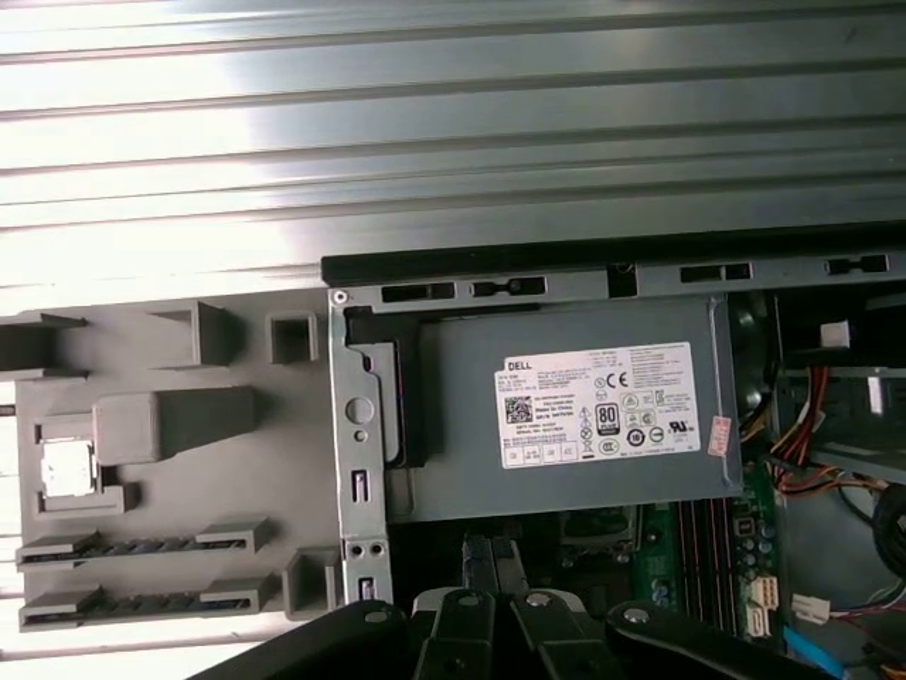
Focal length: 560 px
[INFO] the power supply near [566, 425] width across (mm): 86
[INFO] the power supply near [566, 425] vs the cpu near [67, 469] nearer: power supply
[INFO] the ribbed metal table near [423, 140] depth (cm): 38
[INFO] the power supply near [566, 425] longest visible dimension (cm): 15
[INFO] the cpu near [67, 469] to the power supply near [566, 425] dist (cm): 32
